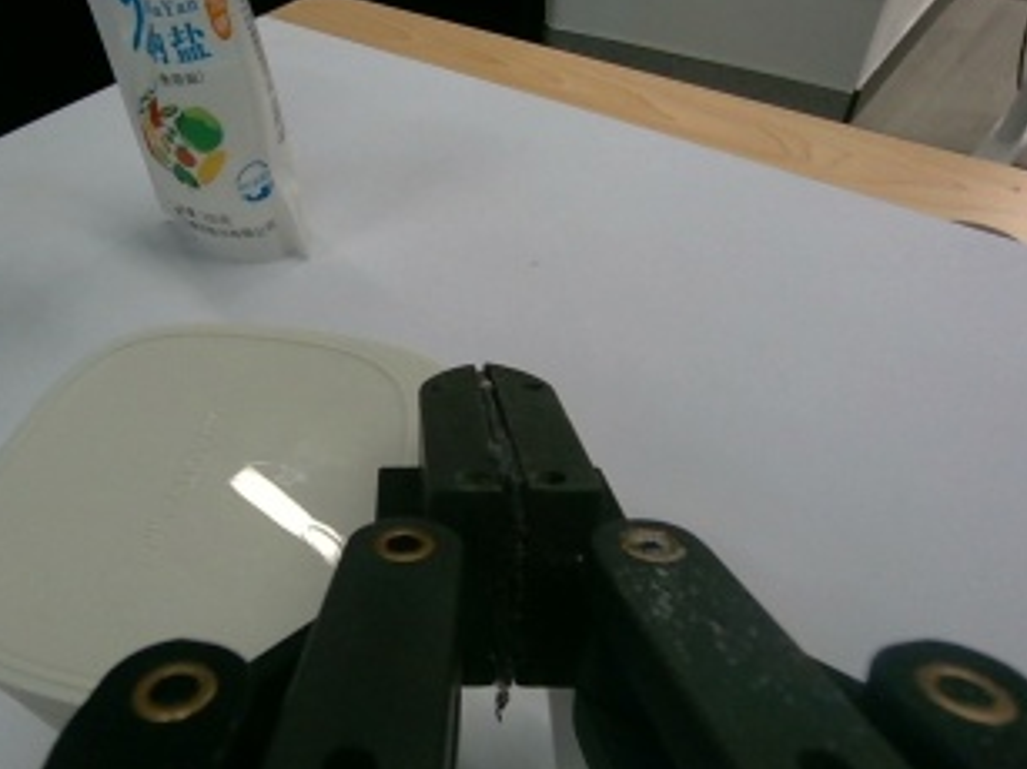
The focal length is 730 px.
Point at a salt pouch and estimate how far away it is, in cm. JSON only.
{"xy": [178, 35], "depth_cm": 28.6}
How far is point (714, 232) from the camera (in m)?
0.33
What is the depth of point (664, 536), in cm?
7.4
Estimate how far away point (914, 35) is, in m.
1.67
